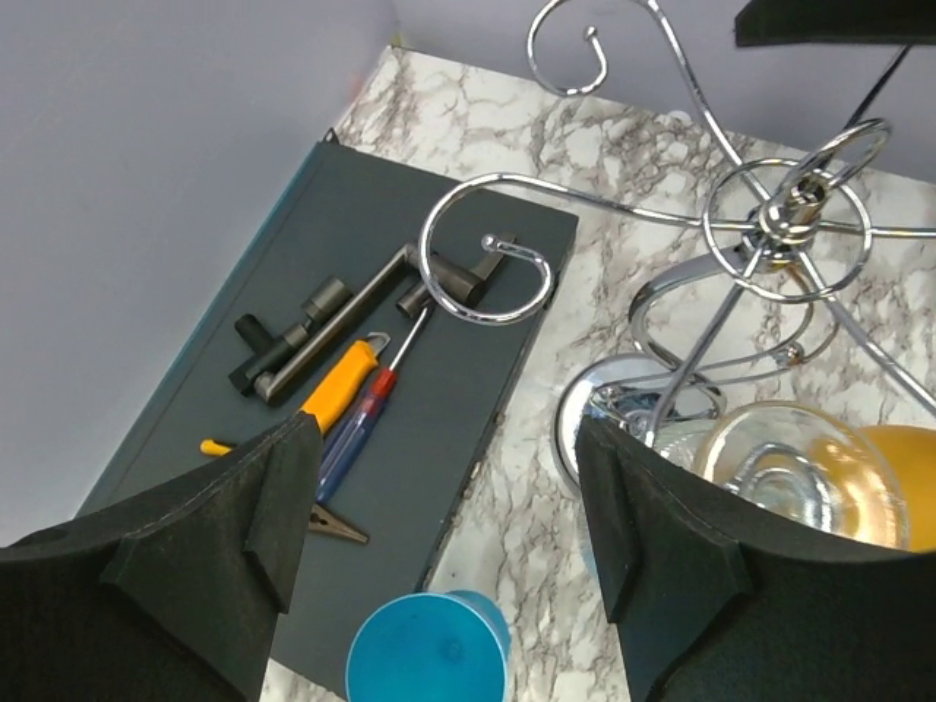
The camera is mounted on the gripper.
distance gripper fingertips→the blue cup? Answer in millimetres. A rough figure will do. Answer: about 291mm
Determine the left-right offset of the screwdriver at (342,449) from the fingertips. Answer in millimetres. A rough figure will do. Answer: 97mm left
how far ahead of the gripper tips is the screwdriver at (342,449) along its axis
Answer in millimetres. A rough figure will do. Answer: about 157mm
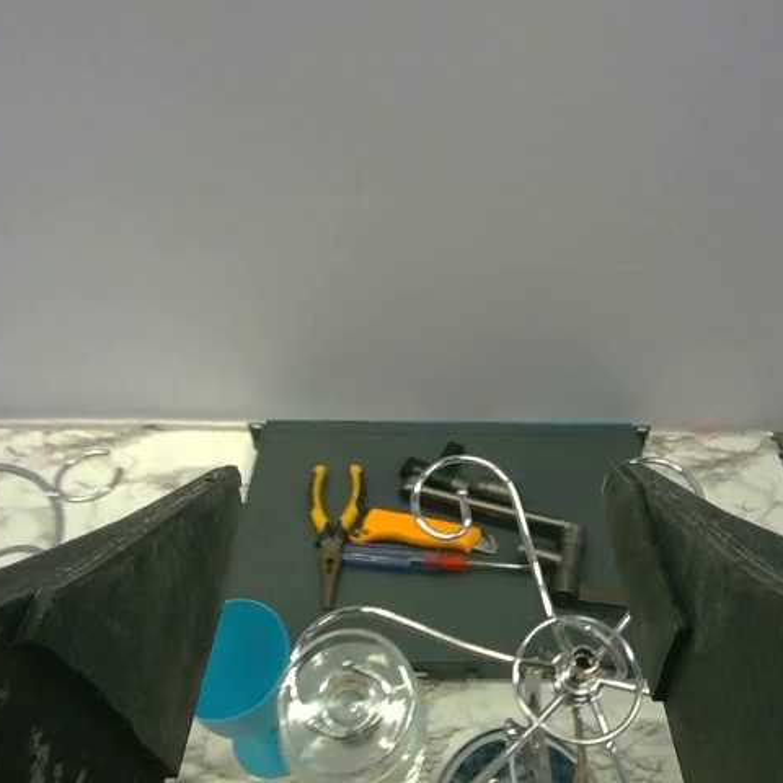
distance gripper fingertips→the blue cup? Answer in millimetres. A rough figure will do. Answer: about 423mm
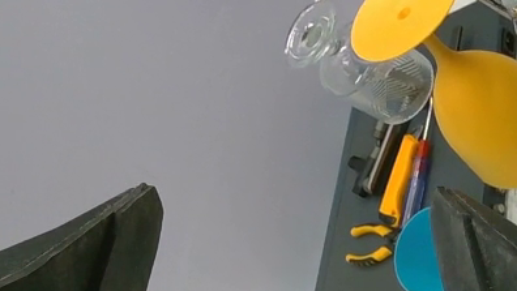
distance gripper fingertips→the blue cup? Answer in millimetres. A rough figure will do. Answer: about 369mm
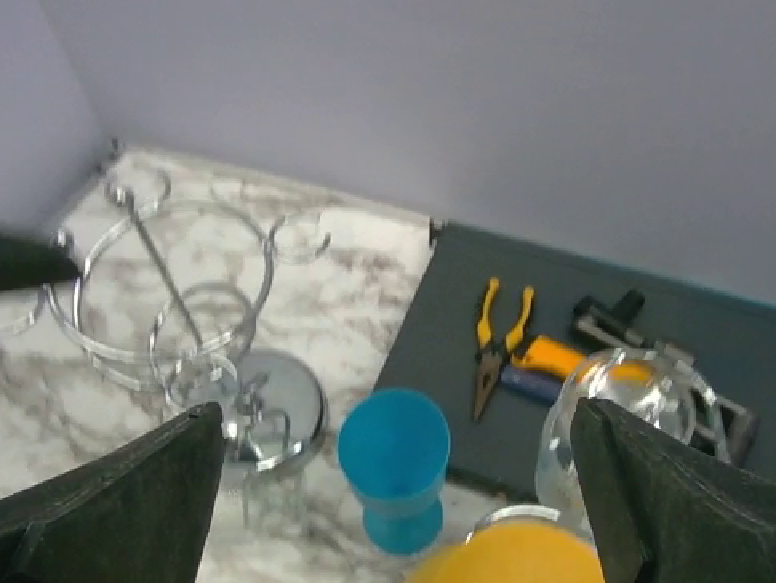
distance gripper fingertips→the blue cup? Answer in millimetres. A rough figure will do. Answer: about 366mm
